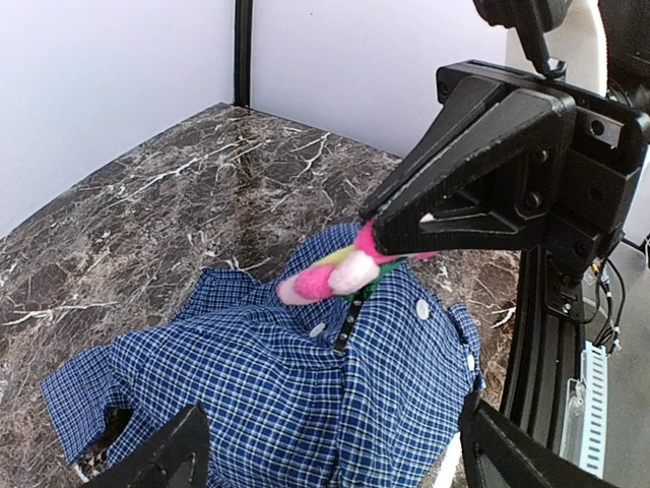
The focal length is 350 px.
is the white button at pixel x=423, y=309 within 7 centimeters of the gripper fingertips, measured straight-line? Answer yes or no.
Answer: no
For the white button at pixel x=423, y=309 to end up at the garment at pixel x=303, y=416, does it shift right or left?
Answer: left
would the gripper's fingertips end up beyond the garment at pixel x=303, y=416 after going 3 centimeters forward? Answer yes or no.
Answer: no
